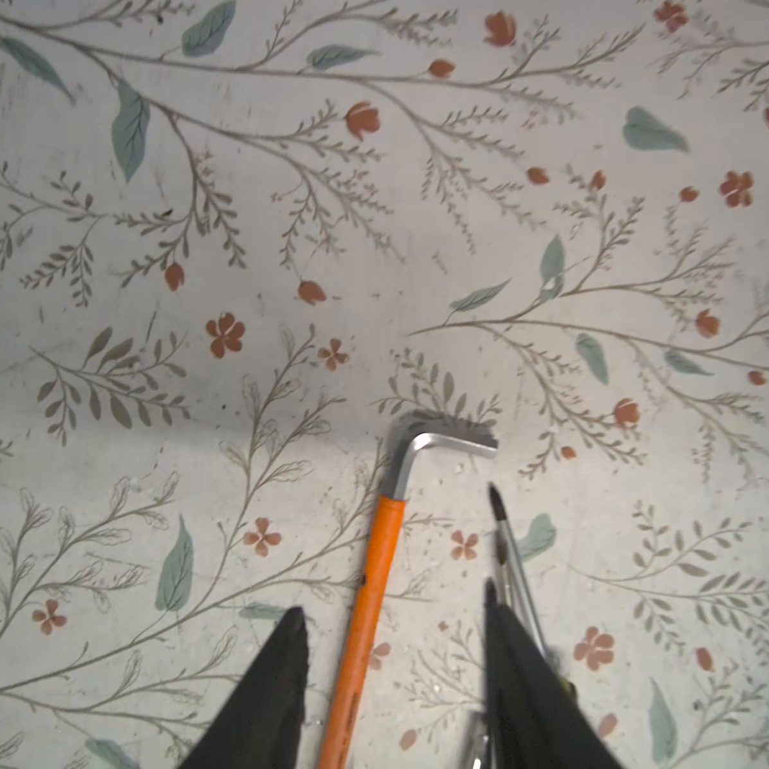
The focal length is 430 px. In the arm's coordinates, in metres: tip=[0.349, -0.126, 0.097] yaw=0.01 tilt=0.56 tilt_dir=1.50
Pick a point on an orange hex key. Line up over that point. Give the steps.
Orange hex key: at (383, 532)
Spot straight below the gripper: (382, 543)
Offset right in the image ≈ 0.001 m
Offset up in the image ≈ 0.004 m
Image right, in the arm's axes = (cos(yaw), sin(yaw)) = (cos(0.01), sin(0.01)) = (1.000, 0.010)
Image up, in the arm's axes = (-sin(yaw), cos(yaw)) = (-0.010, 1.000)
Move = offset right · image right + offset up · image up = 0.001 · (1.000, 0.010) + 0.004 · (-0.010, 1.000) = (0.001, 0.004) m
New position = tip + move = (0.349, -0.126) + (0.001, 0.004) = (0.350, -0.122) m
Length of the move = √(0.001² + 0.004²) = 0.004 m
Already lined up (within 0.02 m)? 0.004 < 0.02, so yes
